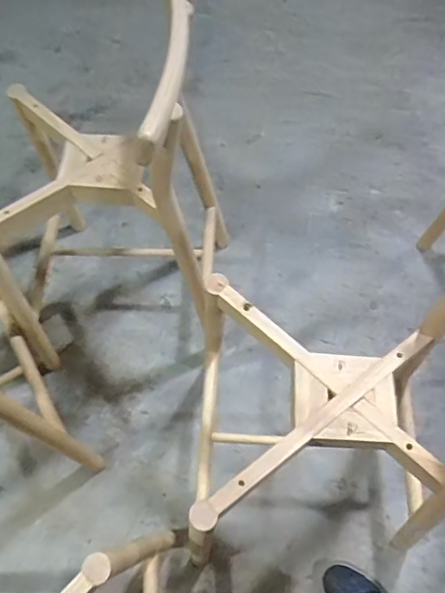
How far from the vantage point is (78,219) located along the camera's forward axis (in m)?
1.65

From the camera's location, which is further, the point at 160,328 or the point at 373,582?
the point at 160,328

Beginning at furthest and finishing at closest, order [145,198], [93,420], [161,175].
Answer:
[93,420]
[145,198]
[161,175]

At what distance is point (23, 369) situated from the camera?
1.20 meters

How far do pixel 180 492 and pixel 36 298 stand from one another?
0.63 metres

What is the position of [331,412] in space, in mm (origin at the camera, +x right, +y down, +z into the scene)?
(162, 171, 776)

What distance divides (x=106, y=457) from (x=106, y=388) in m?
0.19

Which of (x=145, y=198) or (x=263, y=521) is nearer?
(x=145, y=198)

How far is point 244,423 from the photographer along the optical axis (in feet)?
4.39

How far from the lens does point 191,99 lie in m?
1.90

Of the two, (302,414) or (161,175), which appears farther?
(161,175)

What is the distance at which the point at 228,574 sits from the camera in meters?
1.18

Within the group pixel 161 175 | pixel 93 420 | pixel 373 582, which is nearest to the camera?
pixel 161 175

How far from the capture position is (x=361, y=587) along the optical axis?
1.13 meters

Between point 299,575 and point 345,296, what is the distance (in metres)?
0.72

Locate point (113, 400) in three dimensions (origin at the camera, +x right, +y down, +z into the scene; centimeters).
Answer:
(-29.7, 28.4, 140.5)

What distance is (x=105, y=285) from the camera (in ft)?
5.42

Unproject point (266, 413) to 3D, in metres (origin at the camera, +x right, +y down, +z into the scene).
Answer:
(0.116, 0.305, 1.365)

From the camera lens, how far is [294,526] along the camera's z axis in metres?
1.24

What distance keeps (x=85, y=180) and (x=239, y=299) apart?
0.41 metres

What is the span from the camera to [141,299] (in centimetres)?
156.3

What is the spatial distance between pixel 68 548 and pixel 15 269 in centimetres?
89.3

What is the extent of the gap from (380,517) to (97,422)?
0.74 meters
